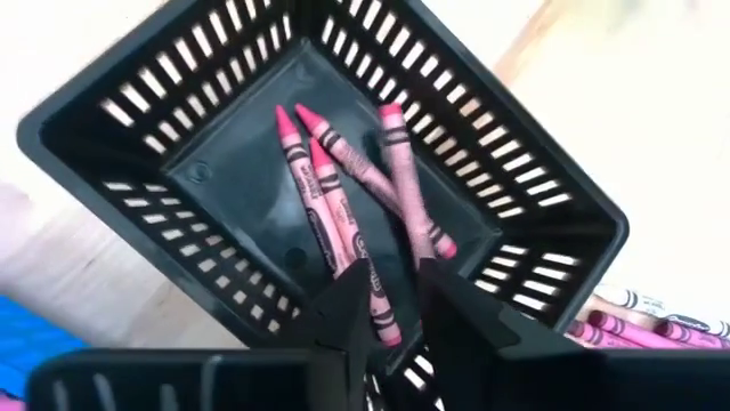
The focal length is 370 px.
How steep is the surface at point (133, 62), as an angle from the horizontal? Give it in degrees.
Around 78°.
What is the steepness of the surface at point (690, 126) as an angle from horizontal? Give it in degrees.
Around 0°.
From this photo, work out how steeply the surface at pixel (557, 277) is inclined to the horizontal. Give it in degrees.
Around 79°.
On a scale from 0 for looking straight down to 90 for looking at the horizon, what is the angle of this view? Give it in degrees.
Around 14°.
